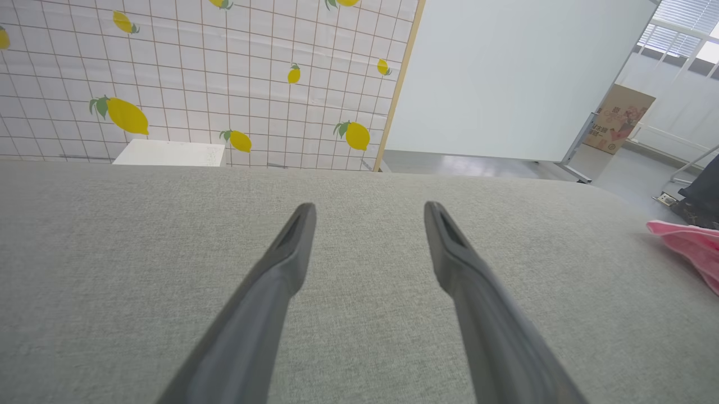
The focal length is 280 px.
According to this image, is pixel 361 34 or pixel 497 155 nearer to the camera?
pixel 361 34

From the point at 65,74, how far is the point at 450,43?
3.404 feet

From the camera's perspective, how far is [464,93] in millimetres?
1038

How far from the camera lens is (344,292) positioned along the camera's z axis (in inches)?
7.13

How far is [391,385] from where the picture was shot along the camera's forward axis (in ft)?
0.46

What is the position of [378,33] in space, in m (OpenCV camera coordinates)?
(0.052, -0.400, 0.685)

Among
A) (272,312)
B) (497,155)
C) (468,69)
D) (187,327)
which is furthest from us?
(497,155)

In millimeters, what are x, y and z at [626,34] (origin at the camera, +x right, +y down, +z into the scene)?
(1124, -659, 1076)

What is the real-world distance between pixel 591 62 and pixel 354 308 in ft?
4.93

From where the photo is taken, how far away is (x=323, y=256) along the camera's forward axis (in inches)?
8.03

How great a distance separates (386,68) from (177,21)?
49.1cm

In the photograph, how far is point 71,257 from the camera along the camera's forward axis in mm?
161

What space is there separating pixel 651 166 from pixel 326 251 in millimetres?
2820

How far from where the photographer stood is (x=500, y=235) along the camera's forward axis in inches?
10.85

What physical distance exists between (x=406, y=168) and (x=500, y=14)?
62.9cm

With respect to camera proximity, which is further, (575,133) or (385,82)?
(575,133)

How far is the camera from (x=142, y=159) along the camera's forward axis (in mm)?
610

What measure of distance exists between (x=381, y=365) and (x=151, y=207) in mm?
207

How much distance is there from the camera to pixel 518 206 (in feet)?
1.13

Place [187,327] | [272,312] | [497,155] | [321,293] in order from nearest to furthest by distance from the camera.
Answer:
1. [272,312]
2. [187,327]
3. [321,293]
4. [497,155]

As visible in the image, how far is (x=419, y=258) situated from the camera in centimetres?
22.2

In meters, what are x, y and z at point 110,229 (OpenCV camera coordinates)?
(-0.173, 0.027, 0.186)

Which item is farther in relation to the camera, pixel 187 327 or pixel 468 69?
pixel 468 69
